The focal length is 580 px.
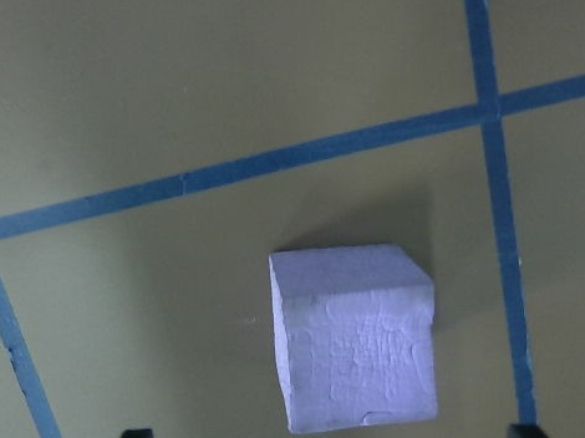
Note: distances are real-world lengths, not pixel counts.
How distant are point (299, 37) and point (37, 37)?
0.11m

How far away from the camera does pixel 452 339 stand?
0.28 meters

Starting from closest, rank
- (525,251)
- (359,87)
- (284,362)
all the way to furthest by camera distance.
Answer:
(284,362) < (359,87) < (525,251)

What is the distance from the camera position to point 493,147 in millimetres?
264

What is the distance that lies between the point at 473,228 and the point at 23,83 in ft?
0.69

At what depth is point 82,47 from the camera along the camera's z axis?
24.0 cm

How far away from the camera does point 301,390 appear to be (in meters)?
0.22

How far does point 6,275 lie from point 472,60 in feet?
0.75

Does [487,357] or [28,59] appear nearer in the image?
[28,59]

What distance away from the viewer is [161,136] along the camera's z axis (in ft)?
0.82

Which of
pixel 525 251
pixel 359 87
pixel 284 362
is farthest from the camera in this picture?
pixel 525 251

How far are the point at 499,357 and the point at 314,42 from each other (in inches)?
7.01

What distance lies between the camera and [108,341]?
0.889ft

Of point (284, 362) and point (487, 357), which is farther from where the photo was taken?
point (487, 357)

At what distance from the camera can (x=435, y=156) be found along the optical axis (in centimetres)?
26.2

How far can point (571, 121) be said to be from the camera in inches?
10.37

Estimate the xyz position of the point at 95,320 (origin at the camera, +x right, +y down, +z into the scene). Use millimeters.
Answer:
(-92, 48, 268)

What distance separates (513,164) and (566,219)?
0.128ft

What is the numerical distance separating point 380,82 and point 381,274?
0.278 ft

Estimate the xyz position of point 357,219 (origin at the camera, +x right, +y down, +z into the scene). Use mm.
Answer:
(30, 0, 267)

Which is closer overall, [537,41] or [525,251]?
[537,41]

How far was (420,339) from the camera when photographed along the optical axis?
21.8 cm

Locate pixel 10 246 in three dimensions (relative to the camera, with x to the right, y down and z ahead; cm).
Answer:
(-12.7, 1.3, 25.7)
